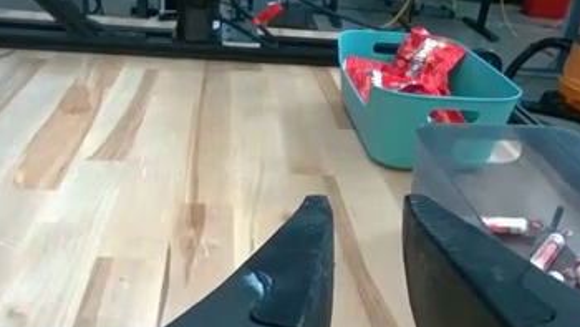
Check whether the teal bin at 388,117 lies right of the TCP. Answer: Yes.
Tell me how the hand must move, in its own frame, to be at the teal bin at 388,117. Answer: 0.042 m right, then 0.094 m down, then 0.346 m forward.
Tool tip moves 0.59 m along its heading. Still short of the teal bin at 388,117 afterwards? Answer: No.
